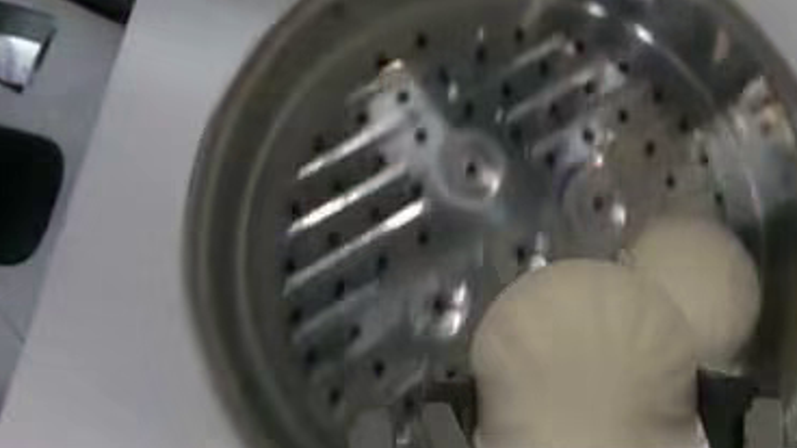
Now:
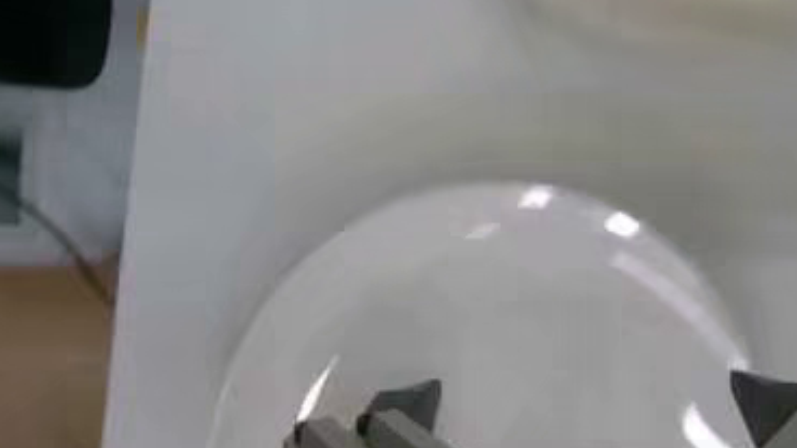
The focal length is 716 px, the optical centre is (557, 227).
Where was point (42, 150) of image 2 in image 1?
out of view
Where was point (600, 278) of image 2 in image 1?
out of view
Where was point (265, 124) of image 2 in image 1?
out of view
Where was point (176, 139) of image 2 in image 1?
out of view
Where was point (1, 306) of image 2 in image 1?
out of view
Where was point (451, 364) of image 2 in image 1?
out of view
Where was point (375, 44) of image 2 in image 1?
[206, 437]
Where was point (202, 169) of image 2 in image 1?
out of view
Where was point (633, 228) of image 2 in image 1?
out of view
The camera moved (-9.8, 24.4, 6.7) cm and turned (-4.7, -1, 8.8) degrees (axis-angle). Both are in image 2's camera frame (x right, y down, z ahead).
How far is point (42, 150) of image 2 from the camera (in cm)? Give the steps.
In image 1: out of view, so can't triangulate
Estimated depth ≈ 84.7 cm
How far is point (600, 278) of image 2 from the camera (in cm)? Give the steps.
In image 1: out of view, so can't triangulate
Estimated depth ≈ 42.4 cm
